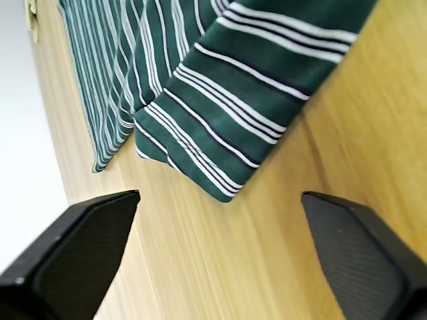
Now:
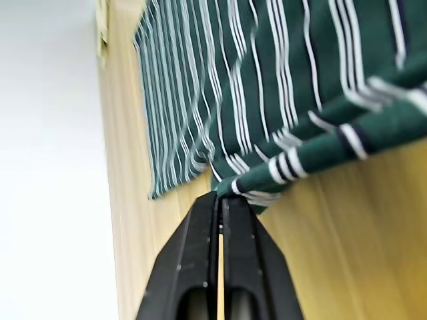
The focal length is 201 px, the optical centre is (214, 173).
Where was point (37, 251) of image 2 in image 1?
out of view
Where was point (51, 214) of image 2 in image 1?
out of view
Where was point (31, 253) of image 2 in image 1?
out of view
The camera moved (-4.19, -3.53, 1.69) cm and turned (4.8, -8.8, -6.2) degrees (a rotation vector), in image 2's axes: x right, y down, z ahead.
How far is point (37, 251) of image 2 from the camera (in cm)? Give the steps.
Same point in image 1: out of view, so can't triangulate
Depth ~ 55.3 cm
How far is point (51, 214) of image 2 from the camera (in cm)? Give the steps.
Same point in image 1: out of view, so can't triangulate
Depth ~ 59.4 cm
